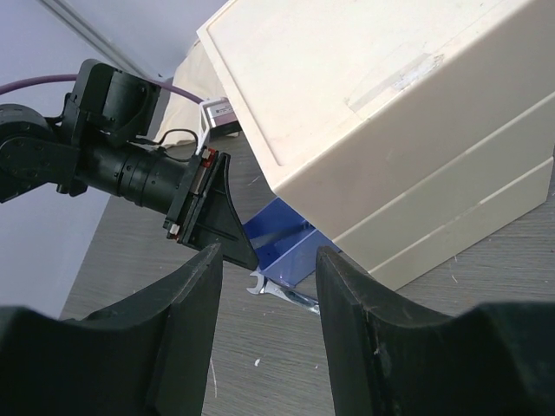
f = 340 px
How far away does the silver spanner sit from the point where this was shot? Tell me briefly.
About 17.8 inches from the camera.
